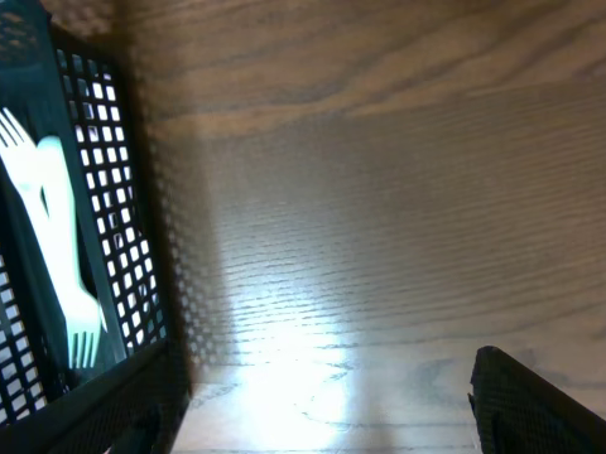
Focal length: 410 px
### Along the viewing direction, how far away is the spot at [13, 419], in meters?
0.286 meters

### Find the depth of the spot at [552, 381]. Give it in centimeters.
28.6 centimeters

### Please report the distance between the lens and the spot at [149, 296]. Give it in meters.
0.275 meters

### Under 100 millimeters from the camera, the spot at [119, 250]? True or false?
false

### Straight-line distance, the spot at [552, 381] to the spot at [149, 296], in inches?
11.4 inches

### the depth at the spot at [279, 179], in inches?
11.0 inches

